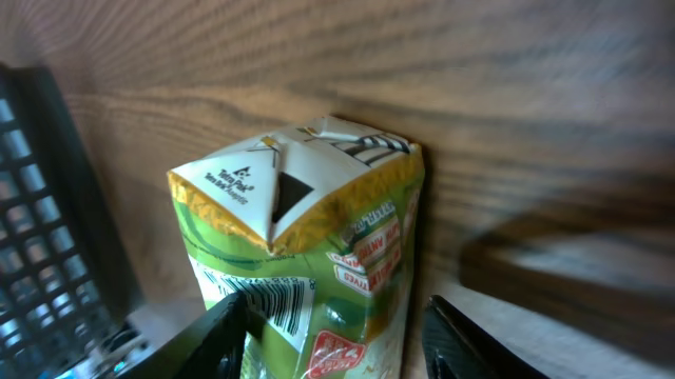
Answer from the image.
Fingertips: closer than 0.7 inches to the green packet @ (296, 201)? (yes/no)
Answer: No
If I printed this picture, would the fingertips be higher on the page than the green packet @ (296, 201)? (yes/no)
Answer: No
